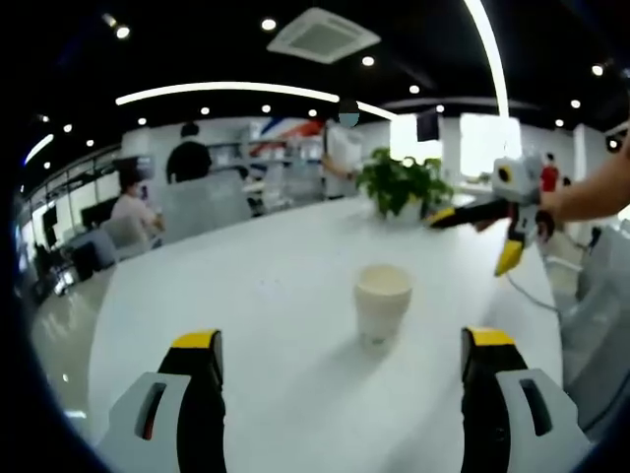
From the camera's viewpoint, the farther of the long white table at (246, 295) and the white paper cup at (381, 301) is the long white table.
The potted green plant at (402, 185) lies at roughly 27.3 inches from the camera.
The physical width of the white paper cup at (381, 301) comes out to 2.4 inches.
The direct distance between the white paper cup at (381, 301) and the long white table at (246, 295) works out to 12.1 inches.
